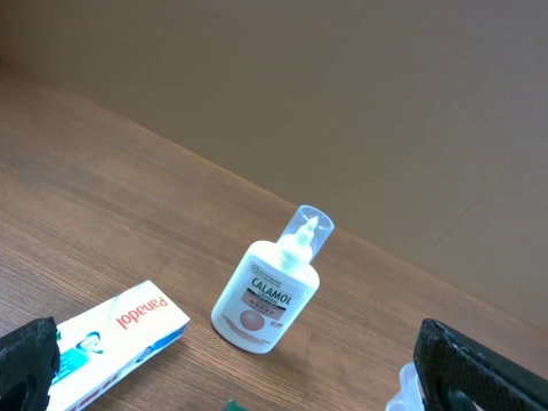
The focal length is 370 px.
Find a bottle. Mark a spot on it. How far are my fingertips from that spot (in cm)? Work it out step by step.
Where the fingertips would meet: at (236, 337), depth ~ 9.5 cm
Bottle: at (270, 292), depth ~ 28.9 cm
Ahead = object depth - fingertip depth = 28.9 - 9.5 = 19.4 cm
Right of the fingertips ~ 2.4 cm
Down from the fingertips ~ 3.4 cm
Straight-line distance = sqrt(ahead**2 + right**2 + down**2) = sqrt(19.4**2 + 2.4**2 + 3.4**2) = 19.8 cm
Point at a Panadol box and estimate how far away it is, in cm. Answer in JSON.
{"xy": [119, 332], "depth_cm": 25.1}
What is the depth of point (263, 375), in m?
0.310
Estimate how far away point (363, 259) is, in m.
0.571
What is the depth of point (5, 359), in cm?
7.4
